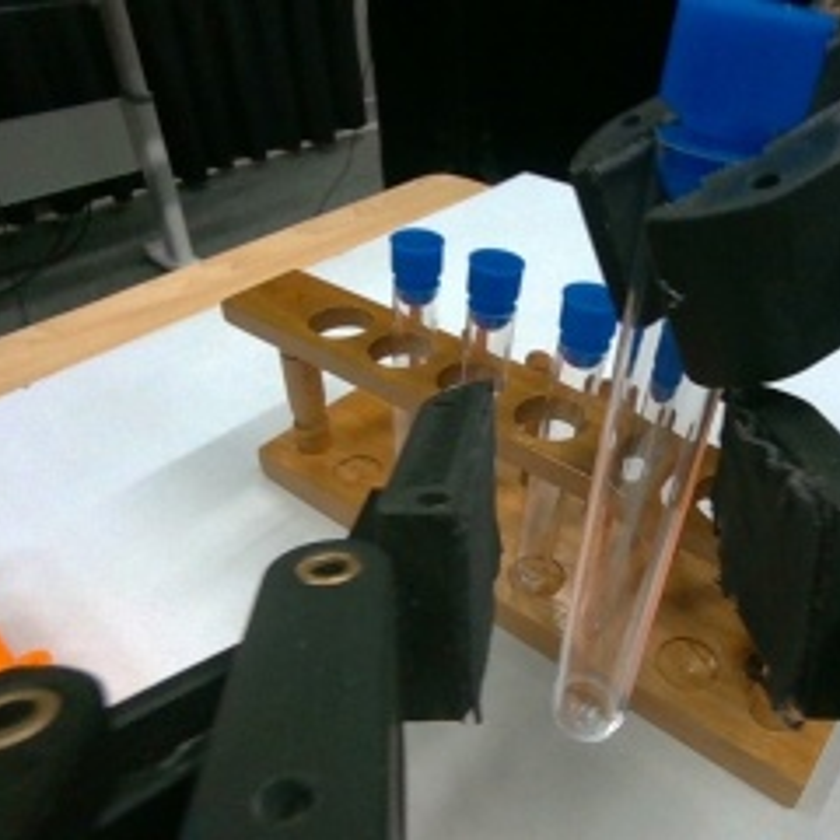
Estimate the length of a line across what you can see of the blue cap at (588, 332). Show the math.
Physical size ≈ 2.2 cm
Edges: (588, 285), (588, 365)
Size in pixels = 365 − 285 = 80 px
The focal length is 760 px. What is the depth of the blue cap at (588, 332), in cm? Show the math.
Depth = focal length × physical size ÷ size in pixels = 760 × 2.2 ÷ 80 = 20.9 cm
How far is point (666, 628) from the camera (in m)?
0.252
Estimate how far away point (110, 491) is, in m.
0.317
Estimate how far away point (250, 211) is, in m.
2.131
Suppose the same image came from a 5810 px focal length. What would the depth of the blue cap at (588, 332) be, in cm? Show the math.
Depth = focal length × physical size ÷ size in pixels = 5810 × 2.2 ÷ 80 = 159.8 cm
